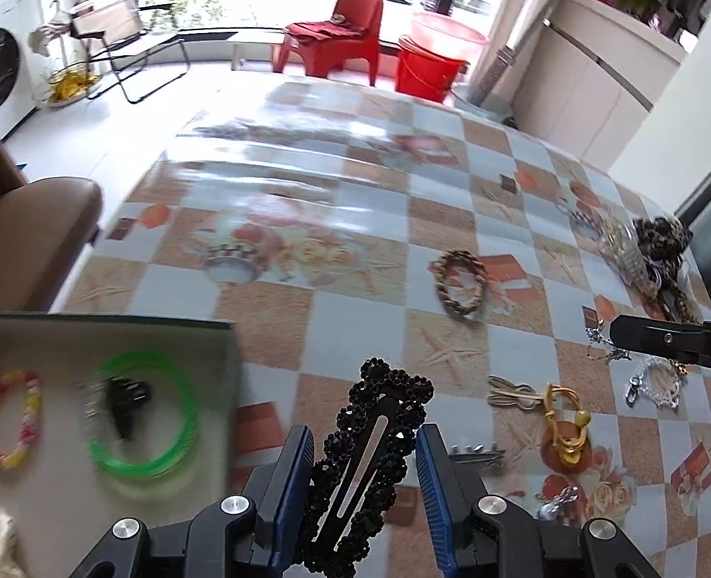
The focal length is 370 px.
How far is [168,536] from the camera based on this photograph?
0.06m

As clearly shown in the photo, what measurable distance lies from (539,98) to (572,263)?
57.64 inches

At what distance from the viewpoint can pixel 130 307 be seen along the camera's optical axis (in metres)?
0.23

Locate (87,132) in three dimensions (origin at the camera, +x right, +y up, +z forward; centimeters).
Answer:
(-121.0, 76.5, 125.5)

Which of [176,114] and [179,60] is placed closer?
[176,114]

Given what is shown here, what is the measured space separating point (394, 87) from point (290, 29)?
581mm

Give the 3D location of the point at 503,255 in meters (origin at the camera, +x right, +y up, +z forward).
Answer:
(0.134, 0.033, 0.320)

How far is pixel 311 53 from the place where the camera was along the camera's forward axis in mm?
1328

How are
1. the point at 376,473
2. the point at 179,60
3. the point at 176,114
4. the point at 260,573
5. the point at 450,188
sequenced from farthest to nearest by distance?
the point at 179,60 > the point at 176,114 > the point at 450,188 > the point at 376,473 > the point at 260,573

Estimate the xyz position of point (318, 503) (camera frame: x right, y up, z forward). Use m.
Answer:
(-0.012, -0.067, 0.102)

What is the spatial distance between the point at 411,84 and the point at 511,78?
0.54 m

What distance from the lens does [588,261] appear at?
0.35 meters

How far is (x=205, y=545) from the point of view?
5.5 centimetres

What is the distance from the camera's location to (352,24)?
1.42 metres

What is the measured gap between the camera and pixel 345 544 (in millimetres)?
95

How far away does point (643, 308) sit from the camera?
12.88 inches

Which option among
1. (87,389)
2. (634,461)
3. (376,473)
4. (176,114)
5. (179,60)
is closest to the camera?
(376,473)

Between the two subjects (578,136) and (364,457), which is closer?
(364,457)

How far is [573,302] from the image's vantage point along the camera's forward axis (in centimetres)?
30.5

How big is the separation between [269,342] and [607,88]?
51.46 inches

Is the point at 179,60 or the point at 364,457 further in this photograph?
the point at 179,60

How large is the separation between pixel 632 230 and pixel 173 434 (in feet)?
1.82

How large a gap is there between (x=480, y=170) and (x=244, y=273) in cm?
28.3
